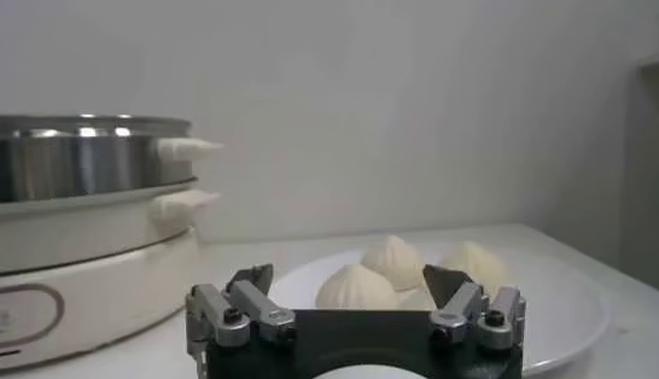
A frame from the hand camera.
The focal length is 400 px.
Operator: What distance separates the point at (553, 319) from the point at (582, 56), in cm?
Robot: 55.2
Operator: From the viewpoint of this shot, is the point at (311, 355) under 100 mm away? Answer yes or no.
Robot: no
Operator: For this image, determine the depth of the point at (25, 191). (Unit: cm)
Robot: 32.3
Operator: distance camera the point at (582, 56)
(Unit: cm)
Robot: 69.1
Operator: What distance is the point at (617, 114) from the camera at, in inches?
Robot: 27.8
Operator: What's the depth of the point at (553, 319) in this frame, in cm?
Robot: 34.9
